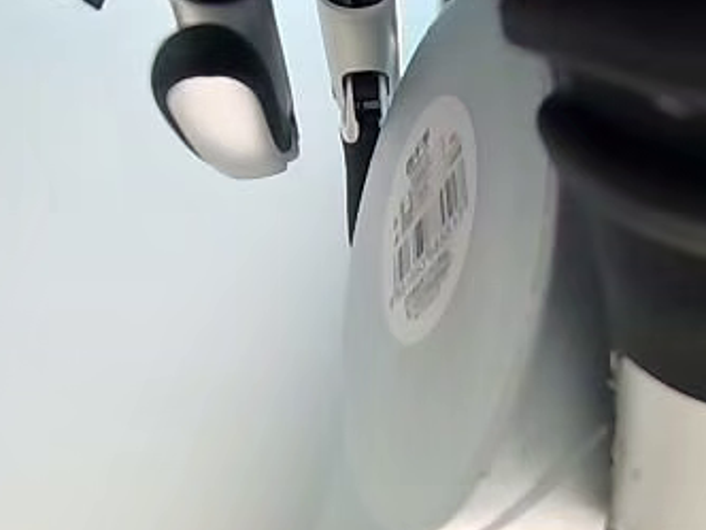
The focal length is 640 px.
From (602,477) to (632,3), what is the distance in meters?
0.059

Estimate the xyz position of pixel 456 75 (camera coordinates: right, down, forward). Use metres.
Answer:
(0.016, -0.030, 0.098)

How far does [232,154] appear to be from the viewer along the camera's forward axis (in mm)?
131

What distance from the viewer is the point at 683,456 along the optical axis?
6.4cm

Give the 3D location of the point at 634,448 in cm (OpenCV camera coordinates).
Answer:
(3.1, 2.0, 6.9)

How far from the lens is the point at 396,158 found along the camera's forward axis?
0.119m

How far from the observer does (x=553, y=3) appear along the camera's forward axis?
0.052 meters

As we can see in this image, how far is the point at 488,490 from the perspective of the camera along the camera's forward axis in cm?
8.0

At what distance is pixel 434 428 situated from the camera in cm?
9.1

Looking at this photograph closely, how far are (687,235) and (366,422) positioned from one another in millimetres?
73

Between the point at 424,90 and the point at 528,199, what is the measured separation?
45 millimetres

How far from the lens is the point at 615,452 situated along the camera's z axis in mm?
75

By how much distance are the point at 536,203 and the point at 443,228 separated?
0.025 metres

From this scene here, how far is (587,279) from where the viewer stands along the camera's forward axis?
7.0cm

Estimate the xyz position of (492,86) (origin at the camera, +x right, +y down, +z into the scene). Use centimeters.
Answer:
(1.9, -2.5, 8.6)

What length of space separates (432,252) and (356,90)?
69mm

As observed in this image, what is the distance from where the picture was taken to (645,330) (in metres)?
0.060
